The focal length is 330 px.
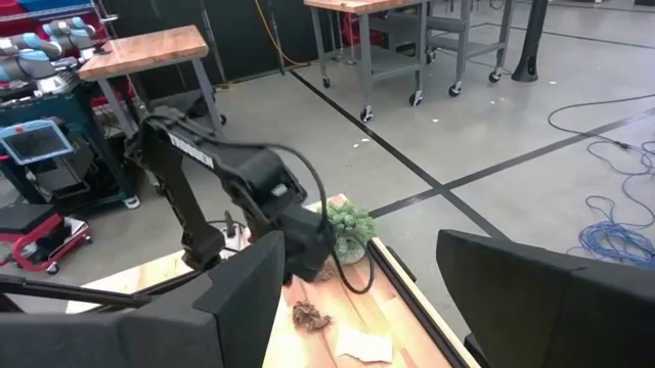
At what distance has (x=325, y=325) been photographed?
0.676 m

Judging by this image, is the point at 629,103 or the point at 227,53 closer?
the point at 629,103

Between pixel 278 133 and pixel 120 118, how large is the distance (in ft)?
4.569

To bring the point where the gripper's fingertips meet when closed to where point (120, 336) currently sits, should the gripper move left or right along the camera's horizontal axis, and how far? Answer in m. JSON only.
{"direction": "left", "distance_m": 0.036}

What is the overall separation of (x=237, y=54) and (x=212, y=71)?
1.392ft

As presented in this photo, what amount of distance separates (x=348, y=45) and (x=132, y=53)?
3.238 metres

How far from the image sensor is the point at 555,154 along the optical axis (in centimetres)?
238.4

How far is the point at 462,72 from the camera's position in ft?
11.102

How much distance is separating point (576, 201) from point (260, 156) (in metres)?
2.203

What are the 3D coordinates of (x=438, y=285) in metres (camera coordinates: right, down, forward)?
(0.538, 0.489, 1.612)

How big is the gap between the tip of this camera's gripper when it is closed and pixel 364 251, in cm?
68.3

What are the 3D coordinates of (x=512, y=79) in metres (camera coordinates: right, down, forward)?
(2.023, -1.173, 3.618)

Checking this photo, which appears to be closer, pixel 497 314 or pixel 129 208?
pixel 497 314

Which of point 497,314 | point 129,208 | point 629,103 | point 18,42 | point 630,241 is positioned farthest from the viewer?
point 629,103

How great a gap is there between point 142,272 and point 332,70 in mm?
4277

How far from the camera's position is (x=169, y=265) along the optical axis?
87.5cm

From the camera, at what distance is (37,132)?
1969 mm

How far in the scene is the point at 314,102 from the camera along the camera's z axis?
3786 mm

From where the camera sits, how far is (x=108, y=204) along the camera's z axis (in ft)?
8.305

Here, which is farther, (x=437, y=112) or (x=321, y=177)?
(x=437, y=112)

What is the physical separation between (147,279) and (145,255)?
1367 millimetres

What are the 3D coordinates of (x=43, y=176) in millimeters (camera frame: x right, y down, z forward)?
(-1921, -64, 2212)

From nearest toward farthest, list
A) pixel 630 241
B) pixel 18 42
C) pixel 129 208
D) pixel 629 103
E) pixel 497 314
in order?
1. pixel 497 314
2. pixel 630 241
3. pixel 18 42
4. pixel 129 208
5. pixel 629 103

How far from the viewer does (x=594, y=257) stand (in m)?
1.611

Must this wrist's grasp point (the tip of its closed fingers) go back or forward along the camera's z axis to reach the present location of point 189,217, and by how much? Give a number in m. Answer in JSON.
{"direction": "forward", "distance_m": 0.553}

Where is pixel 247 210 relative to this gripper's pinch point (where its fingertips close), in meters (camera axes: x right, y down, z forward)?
(-0.116, 0.013, 0.323)

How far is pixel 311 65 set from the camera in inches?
194.85
